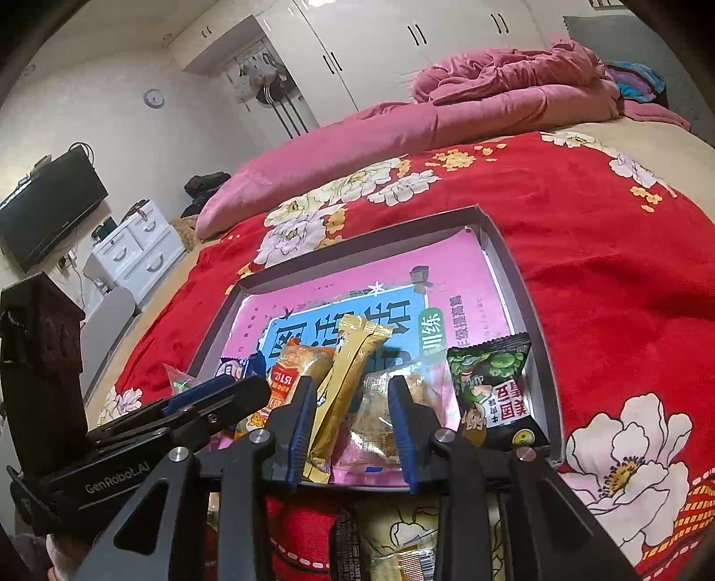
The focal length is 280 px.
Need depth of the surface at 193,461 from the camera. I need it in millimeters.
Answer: 64 mm.
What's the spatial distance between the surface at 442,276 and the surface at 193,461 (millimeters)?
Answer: 217 mm.
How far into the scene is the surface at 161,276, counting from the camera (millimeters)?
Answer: 1306 mm.
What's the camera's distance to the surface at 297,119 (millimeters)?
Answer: 2610 mm.
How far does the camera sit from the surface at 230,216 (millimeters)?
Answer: 701 mm.
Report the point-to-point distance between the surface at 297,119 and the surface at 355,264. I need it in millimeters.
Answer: 3292 mm.
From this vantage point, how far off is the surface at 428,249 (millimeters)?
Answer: 256 mm.
